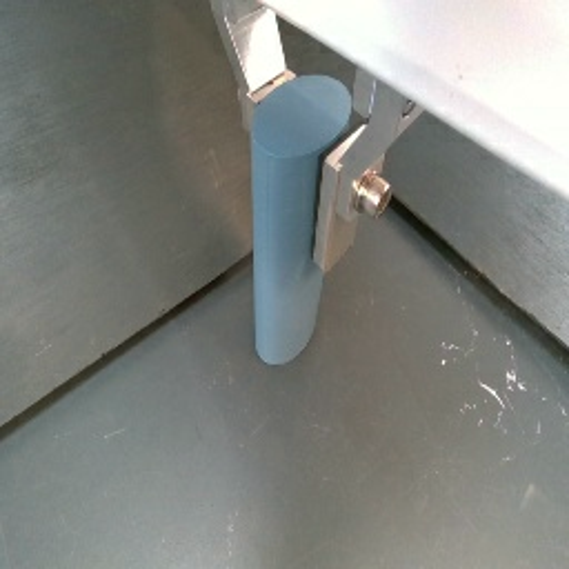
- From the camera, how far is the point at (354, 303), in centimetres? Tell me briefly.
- In this image, the depth of the point at (354, 303) is roughly 20.7 centimetres.
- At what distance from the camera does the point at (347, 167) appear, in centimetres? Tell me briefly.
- The distance between the lens and the point at (347, 167) is 11.0 centimetres.
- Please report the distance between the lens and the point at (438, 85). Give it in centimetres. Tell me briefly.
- The distance between the lens and the point at (438, 85) is 6.9 centimetres.
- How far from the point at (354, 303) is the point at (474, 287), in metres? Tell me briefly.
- The point at (474, 287) and the point at (354, 303) sit about 0.076 metres from each other.
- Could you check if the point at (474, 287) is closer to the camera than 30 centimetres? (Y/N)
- Y
